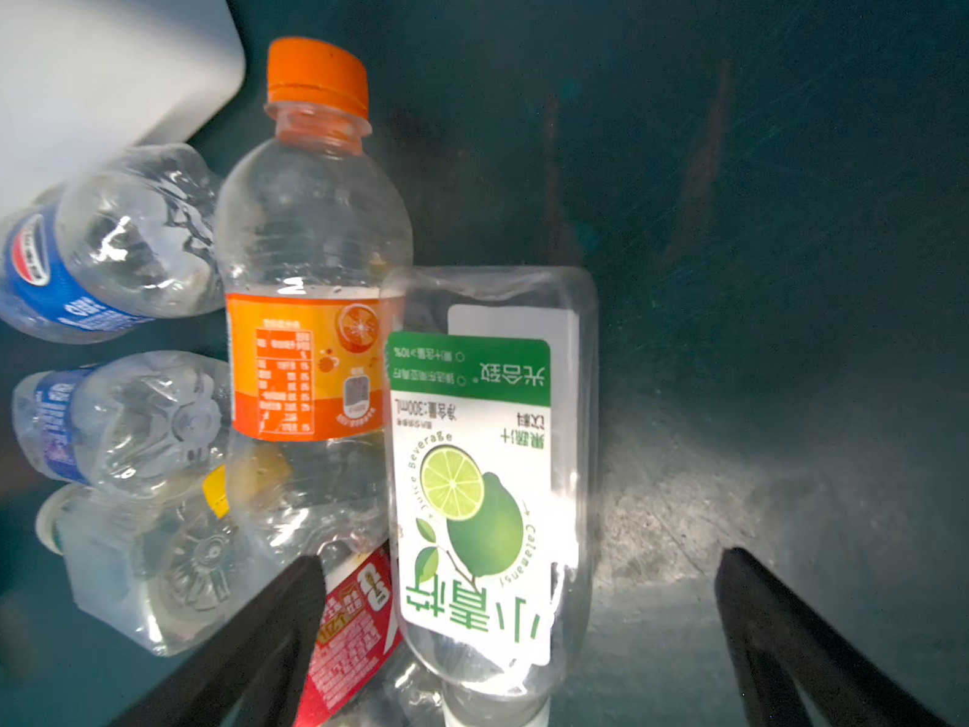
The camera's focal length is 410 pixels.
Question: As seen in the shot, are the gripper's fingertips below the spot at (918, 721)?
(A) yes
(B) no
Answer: B

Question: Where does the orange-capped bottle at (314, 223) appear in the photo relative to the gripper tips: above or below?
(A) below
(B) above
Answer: B

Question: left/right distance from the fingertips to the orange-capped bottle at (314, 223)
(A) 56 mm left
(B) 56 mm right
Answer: A

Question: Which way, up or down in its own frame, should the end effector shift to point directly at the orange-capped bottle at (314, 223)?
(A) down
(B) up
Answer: B

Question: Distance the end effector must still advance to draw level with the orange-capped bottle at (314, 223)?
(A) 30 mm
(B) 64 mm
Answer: B

